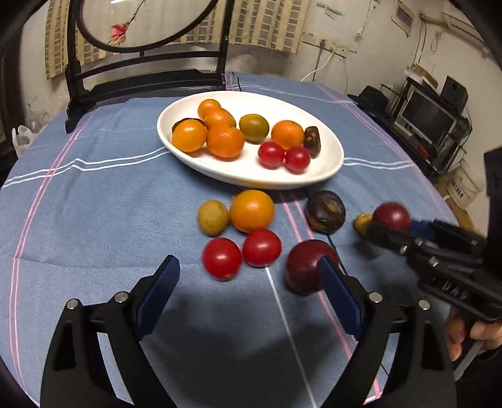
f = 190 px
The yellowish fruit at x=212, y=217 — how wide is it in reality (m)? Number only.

0.027

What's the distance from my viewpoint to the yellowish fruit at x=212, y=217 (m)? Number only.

0.149

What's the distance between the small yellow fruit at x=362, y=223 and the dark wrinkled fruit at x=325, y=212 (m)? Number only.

0.048

